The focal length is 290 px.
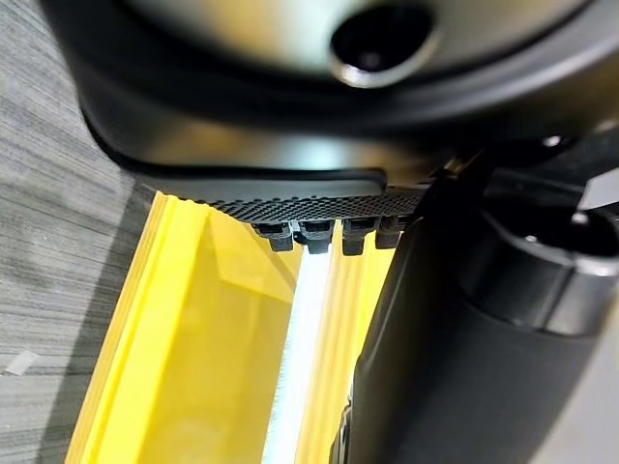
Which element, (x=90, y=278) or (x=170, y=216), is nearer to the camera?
(x=170, y=216)

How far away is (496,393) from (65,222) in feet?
2.47

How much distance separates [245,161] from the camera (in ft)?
0.19

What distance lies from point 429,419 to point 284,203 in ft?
0.20

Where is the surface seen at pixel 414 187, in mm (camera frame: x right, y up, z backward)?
(20, 13, -66)

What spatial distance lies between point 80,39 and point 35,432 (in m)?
0.82

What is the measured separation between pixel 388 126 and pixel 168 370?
664 mm

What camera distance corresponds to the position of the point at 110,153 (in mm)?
64

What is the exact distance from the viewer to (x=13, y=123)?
49.5 centimetres

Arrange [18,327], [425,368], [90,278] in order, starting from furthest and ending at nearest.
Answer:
1. [90,278]
2. [18,327]
3. [425,368]

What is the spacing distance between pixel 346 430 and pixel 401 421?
0.05m

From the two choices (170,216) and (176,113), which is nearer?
(176,113)

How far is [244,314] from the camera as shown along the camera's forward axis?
0.75 m

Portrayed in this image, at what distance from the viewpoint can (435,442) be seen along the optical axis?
63mm

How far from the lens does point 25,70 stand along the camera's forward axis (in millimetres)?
502

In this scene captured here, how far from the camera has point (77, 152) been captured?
0.59 m

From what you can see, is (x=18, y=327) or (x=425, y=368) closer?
(x=425, y=368)

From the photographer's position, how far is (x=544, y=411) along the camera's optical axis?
0.05 metres

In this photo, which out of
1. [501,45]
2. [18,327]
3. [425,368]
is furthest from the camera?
[18,327]

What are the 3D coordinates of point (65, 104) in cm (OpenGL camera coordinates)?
(-49.7, 26.9, -56.1)

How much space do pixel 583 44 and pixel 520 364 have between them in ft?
0.16

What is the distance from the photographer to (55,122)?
550 mm

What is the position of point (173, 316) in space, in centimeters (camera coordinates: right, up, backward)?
(-29.2, -14.1, -57.3)
